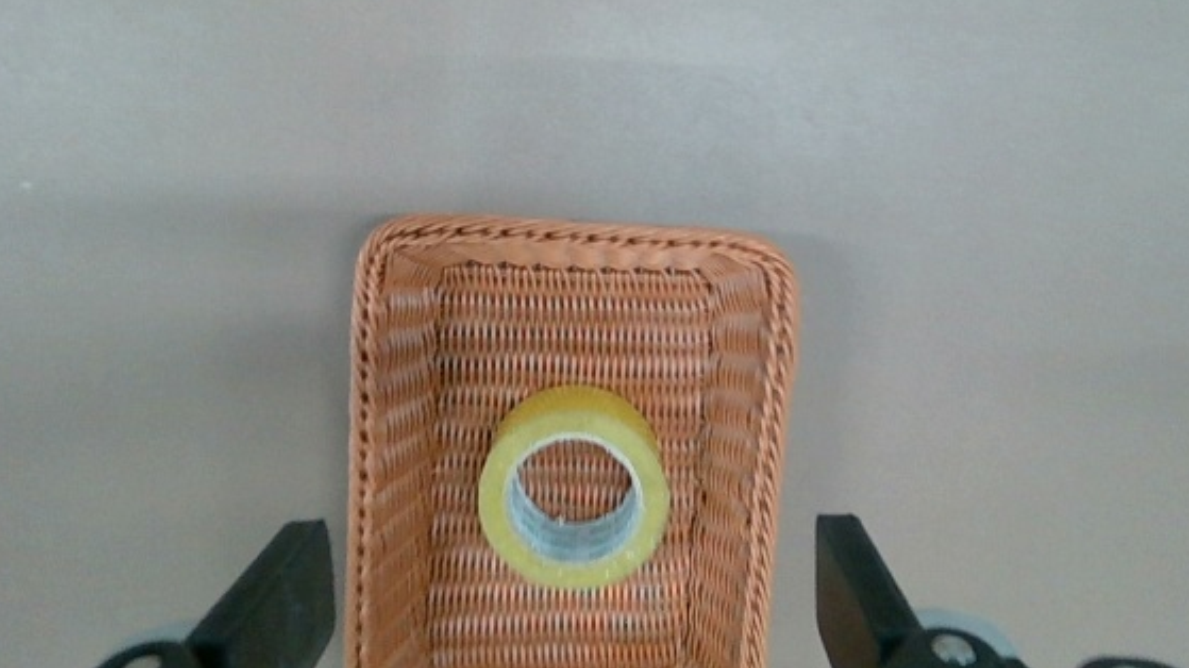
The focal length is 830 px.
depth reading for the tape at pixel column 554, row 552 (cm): 49.6
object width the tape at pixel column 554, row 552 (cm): 10.9
